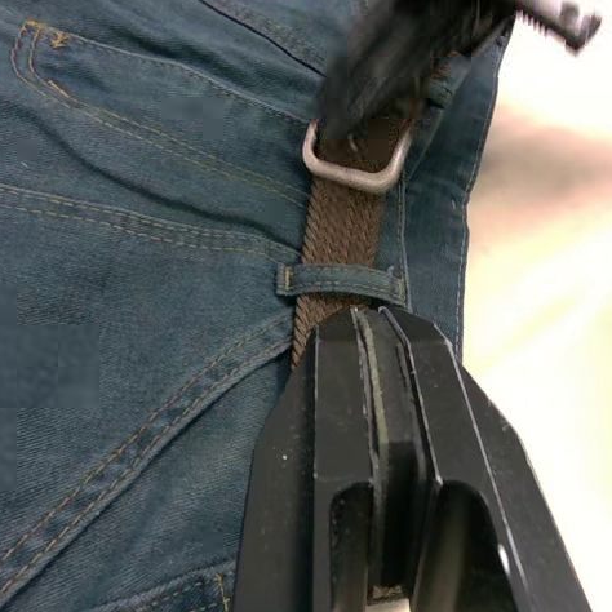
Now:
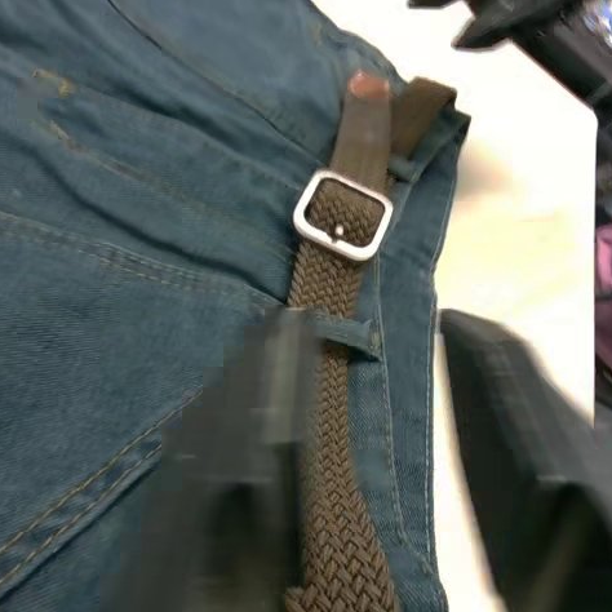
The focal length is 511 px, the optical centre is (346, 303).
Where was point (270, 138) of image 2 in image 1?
[280, 68]
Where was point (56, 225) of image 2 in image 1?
[66, 195]
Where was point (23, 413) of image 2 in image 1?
[55, 389]
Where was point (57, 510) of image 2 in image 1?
[96, 477]
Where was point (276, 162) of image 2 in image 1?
[289, 95]
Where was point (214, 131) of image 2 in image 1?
[220, 68]
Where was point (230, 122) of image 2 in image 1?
[236, 55]
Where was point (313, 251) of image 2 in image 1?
[327, 188]
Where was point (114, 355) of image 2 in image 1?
[135, 324]
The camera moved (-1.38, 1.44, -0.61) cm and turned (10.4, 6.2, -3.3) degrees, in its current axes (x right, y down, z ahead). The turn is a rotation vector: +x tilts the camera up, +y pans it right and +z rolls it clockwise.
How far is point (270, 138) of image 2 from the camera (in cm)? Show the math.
Match in image 1: (280, 68)
Lens distortion: small
With the camera's turn undone = (280, 68) rotated by (-10.4, -6.2, 3.3) degrees = (239, 165)
Disparity in x = 239 - 270 = -31 px
Pixels from centre = 239 - 346 = -107 px
Depth = (focal length × move right - pixels from centre × move ahead) / disparity = (511 × (-1.38) - (-107) × (-0.61)) / (-31) = (-705.18 - 65.27) / (-31) = -770.45 / (-31) = 24.9 cm
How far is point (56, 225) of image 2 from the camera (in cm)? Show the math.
Match in image 1: (66, 195)
Lens distortion: small
With the camera's turn undone = (66, 195) rotated by (-10.4, -6.2, 3.3) degrees = (2, 267)
Disparity in x = 2 - 56 = -54 px
Pixels from centre = 2 - 346 = -344 px
Depth = (focal length × move right - pixels from centre × move ahead) / disparity = (511 × (-1.38) - (-344) × (-0.61)) / (-54) = (-705.18 - 209.84) / (-54) = -915.02 / (-54) = 16.9 cm
